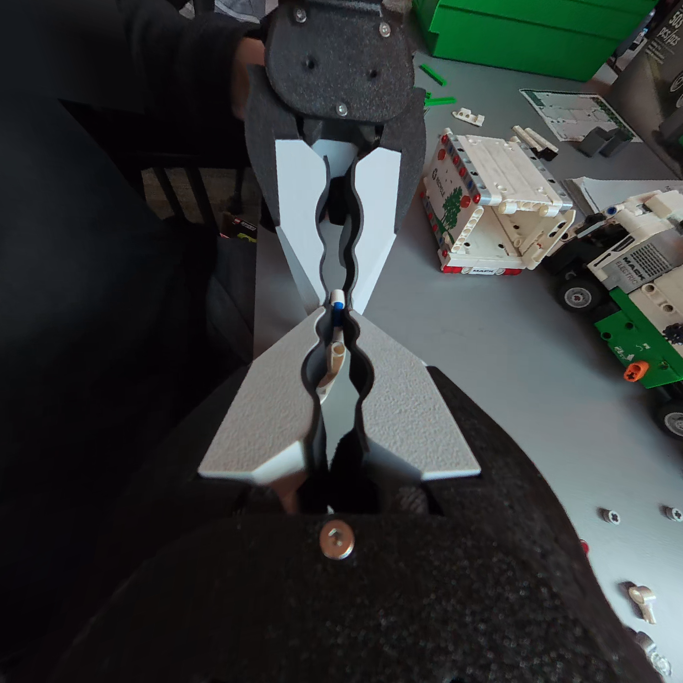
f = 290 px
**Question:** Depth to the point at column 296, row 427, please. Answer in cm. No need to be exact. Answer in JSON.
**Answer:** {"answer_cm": 7}

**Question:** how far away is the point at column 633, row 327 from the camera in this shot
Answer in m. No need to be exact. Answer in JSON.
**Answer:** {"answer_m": 0.20}

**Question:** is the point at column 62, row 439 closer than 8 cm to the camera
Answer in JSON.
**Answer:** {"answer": false}

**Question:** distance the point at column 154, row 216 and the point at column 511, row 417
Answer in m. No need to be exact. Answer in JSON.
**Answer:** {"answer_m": 0.35}

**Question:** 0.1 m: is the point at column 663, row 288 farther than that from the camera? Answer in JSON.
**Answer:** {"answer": true}

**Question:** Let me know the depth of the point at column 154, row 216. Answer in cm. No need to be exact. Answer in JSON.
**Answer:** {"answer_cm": 27}

